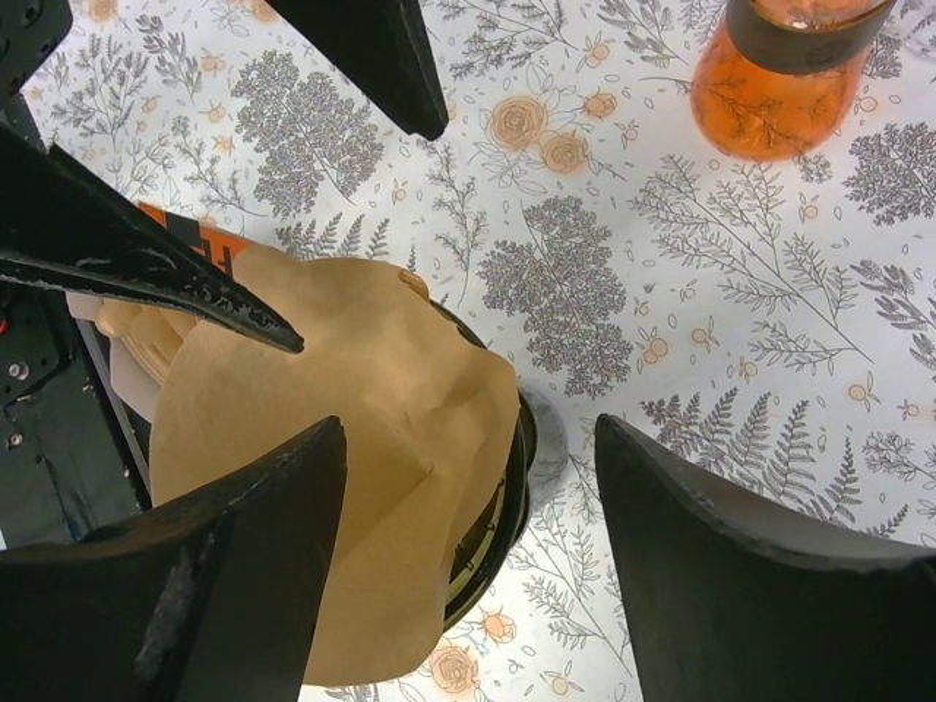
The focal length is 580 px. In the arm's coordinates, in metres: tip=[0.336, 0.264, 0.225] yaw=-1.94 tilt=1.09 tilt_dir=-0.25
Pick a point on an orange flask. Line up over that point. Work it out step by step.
Orange flask: pixel (777, 73)
Spot straight below the gripper: (467, 431)
Offset right in the picture ≈ 0.126 m
Offset up in the picture ≈ 0.179 m
Picture right, in the arm's axes = (cos(yaw), sin(yaw)) = (cos(-1.94), sin(-1.94)) = (-0.361, -0.933)
Picture up, in the arm's axes = (-sin(yaw), cos(yaw)) = (0.933, -0.361)
Move = offset right · picture right + offset up · picture up = 0.126 · (-0.361, -0.933) + 0.179 · (0.933, -0.361) = (0.122, -0.182) m
Goal = tip + move = (0.336, 0.264) + (0.122, -0.182) = (0.458, 0.082) m
Length of the move = √(0.122² + (-0.182)²) = 0.219 m
Lined up before moving (within 0.02 m)? 0.219 ≥ 0.02, so no
